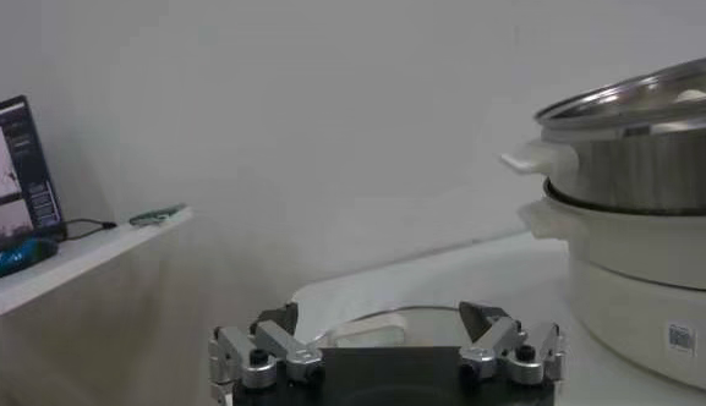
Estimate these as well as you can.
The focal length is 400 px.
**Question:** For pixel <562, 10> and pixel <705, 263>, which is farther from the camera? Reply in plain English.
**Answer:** Pixel <562, 10> is the farther one.

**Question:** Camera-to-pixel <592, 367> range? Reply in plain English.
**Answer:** The depth is 34.7 centimeters.

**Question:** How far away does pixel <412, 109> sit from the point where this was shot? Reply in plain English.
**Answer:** About 67.3 centimeters from the camera.

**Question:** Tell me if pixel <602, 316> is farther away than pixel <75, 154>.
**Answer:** no

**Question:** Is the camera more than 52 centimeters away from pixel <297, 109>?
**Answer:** yes

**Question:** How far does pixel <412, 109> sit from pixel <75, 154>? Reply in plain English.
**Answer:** The distance is about 64.3 centimeters.

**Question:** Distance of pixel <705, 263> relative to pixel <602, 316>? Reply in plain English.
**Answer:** roughly 10.7 centimeters

